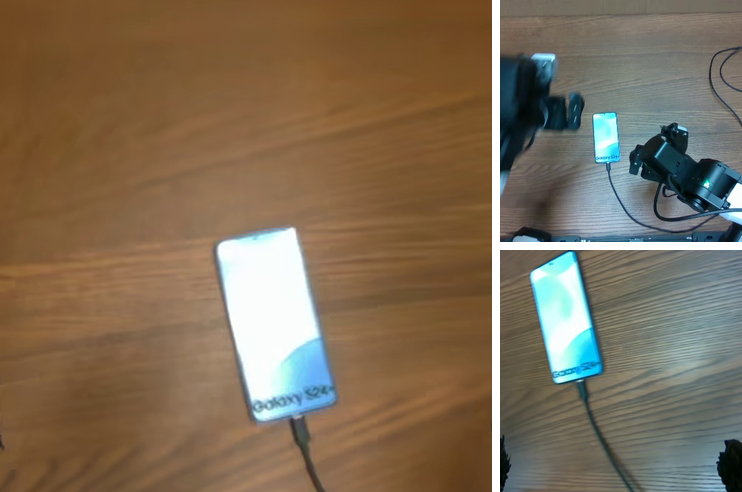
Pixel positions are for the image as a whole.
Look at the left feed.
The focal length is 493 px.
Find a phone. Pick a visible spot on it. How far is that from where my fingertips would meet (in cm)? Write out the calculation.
Where the fingertips would meet: pixel (228, 408), depth: about 9.5 cm
Phone: pixel (274, 325), depth: about 42.4 cm
Forward = object depth - fingertip depth = 42.4 - 9.5 = 32.9 cm
Right of the fingertips: about 3.6 cm
Down from the fingertips: about 4.4 cm
Straight-line distance = sqrt(forward^2 + right^2 + down^2) = sqrt(32.9^2 + 3.6^2 + 4.4^2) = 33.4 cm
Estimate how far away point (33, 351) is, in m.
0.400
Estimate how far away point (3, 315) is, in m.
0.404
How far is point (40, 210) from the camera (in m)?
0.430
